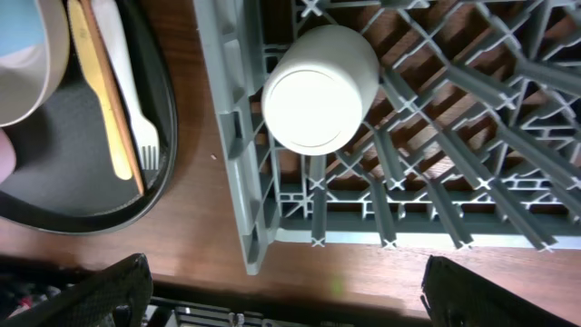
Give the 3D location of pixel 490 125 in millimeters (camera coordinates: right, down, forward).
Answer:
(177, -32, 255)

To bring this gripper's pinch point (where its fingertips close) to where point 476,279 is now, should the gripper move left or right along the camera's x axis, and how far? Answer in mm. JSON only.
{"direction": "right", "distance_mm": 48}

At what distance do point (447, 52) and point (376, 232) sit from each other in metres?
0.17

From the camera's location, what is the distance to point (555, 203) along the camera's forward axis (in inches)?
10.75

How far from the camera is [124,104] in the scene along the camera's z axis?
29.1cm

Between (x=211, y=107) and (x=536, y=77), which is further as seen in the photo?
(x=211, y=107)

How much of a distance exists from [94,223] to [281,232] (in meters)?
0.24

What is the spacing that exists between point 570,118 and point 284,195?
0.25 m

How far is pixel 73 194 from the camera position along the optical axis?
0.36 m

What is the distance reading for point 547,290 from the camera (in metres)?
0.35

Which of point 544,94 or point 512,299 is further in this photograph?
point 544,94

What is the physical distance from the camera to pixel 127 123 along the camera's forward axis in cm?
30.0

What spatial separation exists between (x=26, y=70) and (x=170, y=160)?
0.16 meters

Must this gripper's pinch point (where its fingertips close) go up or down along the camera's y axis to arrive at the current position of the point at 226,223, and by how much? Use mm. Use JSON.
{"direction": "down", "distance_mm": 40}

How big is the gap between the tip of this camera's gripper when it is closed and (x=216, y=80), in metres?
0.12

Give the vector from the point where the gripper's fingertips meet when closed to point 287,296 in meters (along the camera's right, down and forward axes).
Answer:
(-0.001, 0.152, 0.315)

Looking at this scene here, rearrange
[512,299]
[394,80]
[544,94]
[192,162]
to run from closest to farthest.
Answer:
[512,299]
[394,80]
[544,94]
[192,162]

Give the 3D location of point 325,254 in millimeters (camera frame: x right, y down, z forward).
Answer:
(46, 114, 363)

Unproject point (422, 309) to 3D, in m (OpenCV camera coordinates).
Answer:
(0.180, 0.196, 0.390)

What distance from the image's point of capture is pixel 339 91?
0.16 m

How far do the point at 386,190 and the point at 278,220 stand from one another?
11.5 centimetres

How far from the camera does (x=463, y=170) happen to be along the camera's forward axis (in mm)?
206

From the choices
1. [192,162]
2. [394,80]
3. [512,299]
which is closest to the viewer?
[512,299]

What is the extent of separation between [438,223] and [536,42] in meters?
0.17

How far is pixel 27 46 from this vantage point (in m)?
0.28

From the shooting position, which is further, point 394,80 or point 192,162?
point 192,162

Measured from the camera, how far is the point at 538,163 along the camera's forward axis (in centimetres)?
20.7
